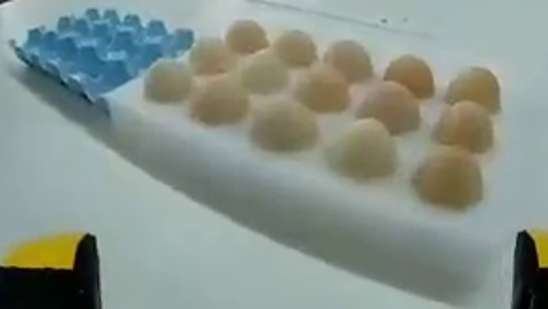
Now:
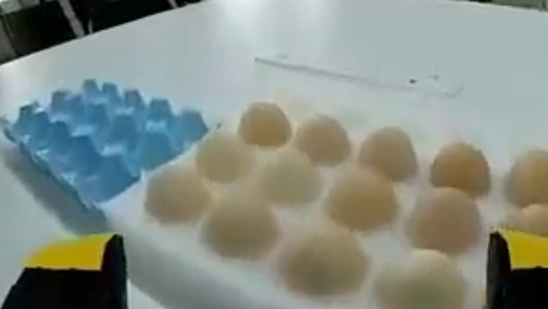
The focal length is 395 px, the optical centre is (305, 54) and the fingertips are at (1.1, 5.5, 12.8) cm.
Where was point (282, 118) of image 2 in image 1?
[261, 32]
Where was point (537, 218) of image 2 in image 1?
[465, 113]
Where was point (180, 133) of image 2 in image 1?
[174, 45]
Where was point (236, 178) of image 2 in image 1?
[220, 73]
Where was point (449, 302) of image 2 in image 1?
[387, 164]
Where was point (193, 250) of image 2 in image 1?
[180, 121]
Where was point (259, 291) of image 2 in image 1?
[232, 148]
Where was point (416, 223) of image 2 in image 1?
[366, 108]
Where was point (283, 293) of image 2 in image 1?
[251, 150]
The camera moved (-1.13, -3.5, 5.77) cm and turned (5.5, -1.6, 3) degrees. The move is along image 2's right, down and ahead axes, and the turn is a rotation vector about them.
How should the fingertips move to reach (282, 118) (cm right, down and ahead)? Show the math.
Same point in image 1: (261, 32)
Lens distortion: small
Corrected for the turn = (261, 32) rotated by (-5.5, 1.6, -3) degrees = (272, 72)
Shift in y = 72 − 118 = -46 px
Pixels from centre = 72 − 54 = 18 px
Depth = (focal length × move down − pixels from centre × move ahead) / shift = (395 × (-3.5) − 18 × 5.77) / (-46) = (-1382.5 − 103.86) / (-46) = -1486.36 / (-46) = 32.3 cm
Right of the camera = (x − centre x) × depth / focal length = (282 − 305) × 32.3 / 395 = -1.9 cm
Down from the camera = (y − centre y) × depth / focal length = (118 − 54) × 32.3 / 395 = 5.2 cm
From the fingertips = (right, down, depth) − fingertips = (-1.9, 5.2, 32.3) − (1.1, 5.5, 12.8) = (-3.0, -0.3, 19.5) cm
Is that point where the fingertips would close? no
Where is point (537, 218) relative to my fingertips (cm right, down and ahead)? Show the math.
Same point in image 1: (465, 113)
Lens distortion: too large to triangulate
Depth by eye ≈ 17.3 cm
Right of the camera ≈ 12.5 cm
Down from the camera ≈ 8.8 cm
From the fingertips = (right, down, depth) − fingertips = (12.5, 8.8, 17.3) − (1.1, 5.5, 12.8) = (11.4, 3.3, 4.5) cm
Is that point where the fingertips would close? no
